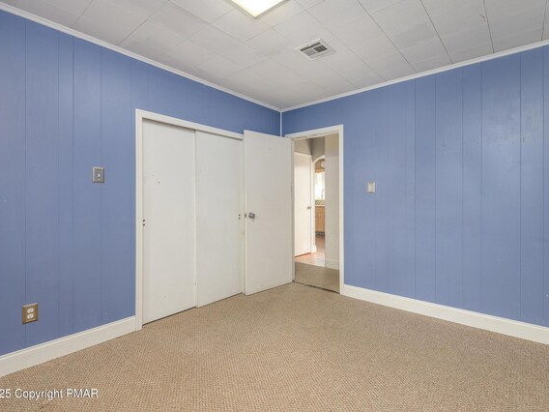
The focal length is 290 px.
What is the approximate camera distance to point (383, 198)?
10.7ft

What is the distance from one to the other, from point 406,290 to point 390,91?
2220 mm

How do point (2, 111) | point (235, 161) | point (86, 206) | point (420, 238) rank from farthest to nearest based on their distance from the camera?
point (235, 161) > point (420, 238) > point (86, 206) > point (2, 111)

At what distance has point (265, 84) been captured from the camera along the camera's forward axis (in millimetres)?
3311

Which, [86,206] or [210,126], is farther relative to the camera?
[210,126]

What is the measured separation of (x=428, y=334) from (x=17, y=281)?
3.27 metres

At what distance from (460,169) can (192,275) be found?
2.96 m

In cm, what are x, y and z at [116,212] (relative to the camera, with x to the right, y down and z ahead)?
(-137, 5, 256)

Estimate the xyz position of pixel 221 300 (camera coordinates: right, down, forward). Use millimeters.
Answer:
(-616, 1116, 3427)

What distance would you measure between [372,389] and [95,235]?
7.82ft

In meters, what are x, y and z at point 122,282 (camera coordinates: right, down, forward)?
(-1.34, 0.68, 2.59)

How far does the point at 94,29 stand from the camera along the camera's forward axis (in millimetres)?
2275

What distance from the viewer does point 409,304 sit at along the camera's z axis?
120 inches

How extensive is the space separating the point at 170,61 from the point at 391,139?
7.97ft

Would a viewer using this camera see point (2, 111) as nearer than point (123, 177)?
Yes

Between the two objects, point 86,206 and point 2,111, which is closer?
point 2,111

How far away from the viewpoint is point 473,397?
169cm

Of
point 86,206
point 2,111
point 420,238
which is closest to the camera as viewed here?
point 2,111

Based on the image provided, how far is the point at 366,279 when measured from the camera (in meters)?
3.40

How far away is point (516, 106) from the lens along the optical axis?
2.44 metres

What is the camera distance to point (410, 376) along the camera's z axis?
1.90 metres

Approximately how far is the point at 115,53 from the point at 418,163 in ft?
10.1

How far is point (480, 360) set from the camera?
2.08 metres
